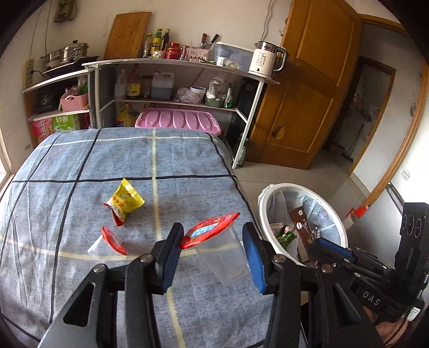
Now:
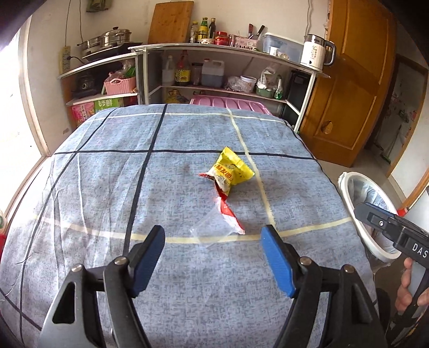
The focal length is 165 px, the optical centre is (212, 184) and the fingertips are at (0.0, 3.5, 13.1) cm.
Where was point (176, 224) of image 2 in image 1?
[86, 245]
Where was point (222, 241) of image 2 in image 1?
[114, 260]
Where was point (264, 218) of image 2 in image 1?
[152, 240]
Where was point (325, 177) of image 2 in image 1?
[237, 194]
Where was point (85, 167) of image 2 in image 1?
[32, 196]
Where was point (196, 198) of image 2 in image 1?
[101, 223]
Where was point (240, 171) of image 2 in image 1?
[132, 200]
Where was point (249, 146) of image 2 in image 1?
[159, 170]
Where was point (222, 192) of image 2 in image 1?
[118, 219]
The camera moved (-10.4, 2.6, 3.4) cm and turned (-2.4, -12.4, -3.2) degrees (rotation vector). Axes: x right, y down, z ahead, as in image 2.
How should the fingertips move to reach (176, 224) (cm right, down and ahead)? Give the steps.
Match in image 1: (86, 245)
Lens distortion: too large to triangulate
Estimated depth ≈ 17.7 cm
Right of the camera ≈ -3.9 cm
Down from the camera ≈ 4.6 cm
Offset = (right, down, depth) - fingertips = (-3.9, 4.6, 17.7) - (0.0, 3.5, 13.1) = (-3.9, 1.1, 4.6) cm
Between the fingers? no
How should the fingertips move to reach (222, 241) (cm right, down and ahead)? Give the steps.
Match in image 1: (114, 260)
Lens distortion: too large to triangulate
Estimated depth ≈ 16.8 cm
Right of the camera ≈ 1.1 cm
Down from the camera ≈ 6.2 cm
Offset = (right, down, depth) - fingertips = (1.1, 6.2, 16.8) - (0.0, 3.5, 13.1) = (1.1, 2.7, 3.7) cm
Between the fingers? no
